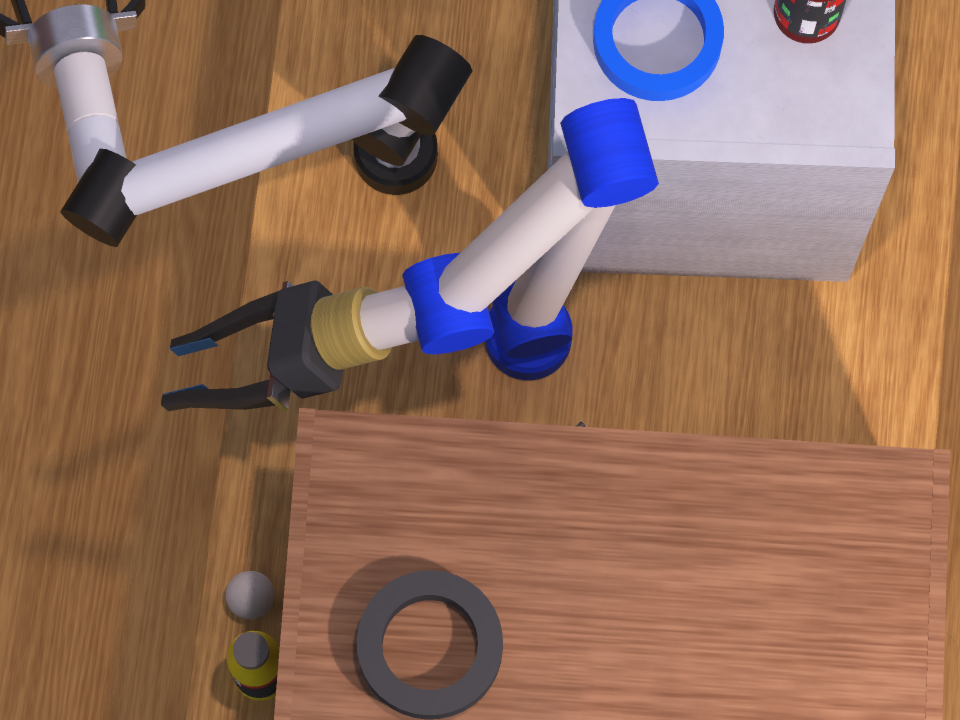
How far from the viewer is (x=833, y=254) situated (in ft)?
9.473

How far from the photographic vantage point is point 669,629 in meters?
2.611

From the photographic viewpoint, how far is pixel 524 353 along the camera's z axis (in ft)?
9.407

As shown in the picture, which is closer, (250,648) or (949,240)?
(250,648)

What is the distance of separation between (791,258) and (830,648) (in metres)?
0.437

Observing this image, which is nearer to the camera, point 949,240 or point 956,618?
point 949,240

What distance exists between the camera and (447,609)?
2615mm

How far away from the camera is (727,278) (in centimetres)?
297.1

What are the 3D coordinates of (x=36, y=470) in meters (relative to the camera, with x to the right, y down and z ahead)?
(-0.497, 0.124, 3.668)

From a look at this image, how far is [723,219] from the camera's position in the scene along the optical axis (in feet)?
9.178

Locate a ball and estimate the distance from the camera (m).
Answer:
[250,595], 2.854 m

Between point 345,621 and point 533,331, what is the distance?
0.354m

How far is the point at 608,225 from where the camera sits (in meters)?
2.827

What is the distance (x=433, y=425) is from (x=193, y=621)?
1041mm

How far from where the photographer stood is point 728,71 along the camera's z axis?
2.663 m

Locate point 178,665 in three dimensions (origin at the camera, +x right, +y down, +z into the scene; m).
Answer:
(-0.333, 0.338, 3.614)

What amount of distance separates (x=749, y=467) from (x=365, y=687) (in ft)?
1.171

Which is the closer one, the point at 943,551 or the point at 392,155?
the point at 943,551
